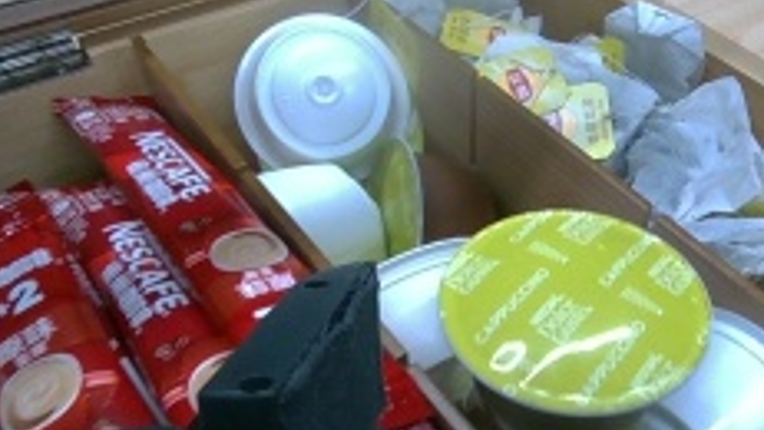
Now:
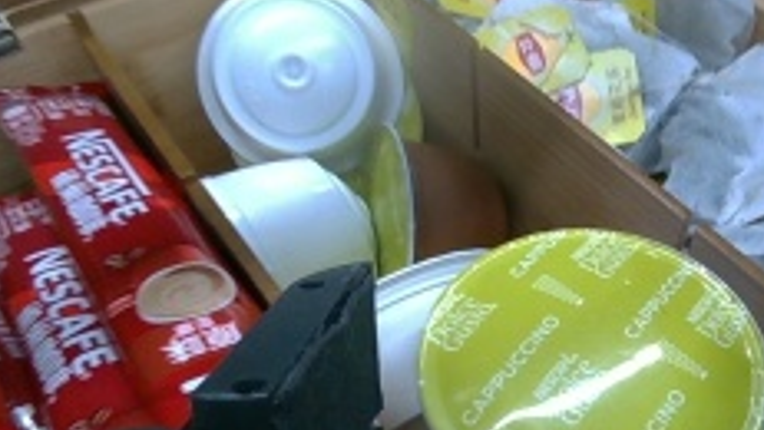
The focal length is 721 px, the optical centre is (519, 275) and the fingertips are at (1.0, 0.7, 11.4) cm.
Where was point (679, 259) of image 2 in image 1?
[642, 233]
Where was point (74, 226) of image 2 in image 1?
[148, 202]
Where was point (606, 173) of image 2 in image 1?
[584, 176]
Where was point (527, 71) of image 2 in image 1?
[517, 98]
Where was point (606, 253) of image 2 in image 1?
[585, 227]
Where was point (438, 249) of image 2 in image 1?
[442, 235]
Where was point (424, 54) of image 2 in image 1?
[429, 83]
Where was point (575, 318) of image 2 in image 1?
[561, 271]
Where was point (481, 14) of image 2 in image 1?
[477, 53]
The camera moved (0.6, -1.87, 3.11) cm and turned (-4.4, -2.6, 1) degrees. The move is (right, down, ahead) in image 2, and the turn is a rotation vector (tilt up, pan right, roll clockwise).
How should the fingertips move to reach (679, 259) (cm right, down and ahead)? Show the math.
In image 1: (642, 233)
Lens distortion: small
Without the rotation = (642, 233) rotated by (4.4, 2.6, -1) degrees = (676, 174)
Parallax in y = 174 - 259 = -85 px
Pixels from centre = 174 - 275 = -101 px
Depth = (focal length · move down - pixels from centre · move ahead) / parallax = (721 · (-1.87) - (-101) · 3.11) / (-85) = (-1348.27 - (-314.11)) / (-85) = -1034.16 / (-85) = 12.2 cm
Right of the camera = (x - centre x) · depth / focal length = (679 - 519) · 12.2 / 721 = 2.7 cm
Down from the camera = (y - centre y) · depth / focal length = (259 - 275) · 12.2 / 721 = -0.3 cm
Offset = (right, down, depth) - fingertips = (2.7, -0.3, 12.2) - (1.0, 0.7, 11.4) = (1.7, -1.0, 0.8) cm
Between the fingers? maybe
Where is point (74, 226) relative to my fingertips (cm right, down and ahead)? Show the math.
In image 1: (148, 202)
Lens distortion: small
Without the rotation = (148, 202) rotated by (4.4, 2.6, -1) degrees = (183, 154)
Parallax in x = 183 - 74 = 109 px
Pixels from centre = 183 - 519 = -336 px
Depth = (focal length · move right - pixels from centre · move ahead) / parallax = (721 · 0.6 - (-336) · 3.11) / 109 = (432.6 - (-1044.96)) / 109 = 1477.56 / 109 = 13.6 cm
Right of the camera = (x - centre x) · depth / focal length = (74 - 519) · 13.6 / 721 = -8.4 cm
Down from the camera = (y - centre y) · depth / focal length = (226 - 275) · 13.6 / 721 = -0.9 cm
Offset = (right, down, depth) - fingertips = (-8.4, -0.9, 13.6) - (1.0, 0.7, 11.4) = (-9.4, -1.6, 2.2) cm
Between the fingers? no
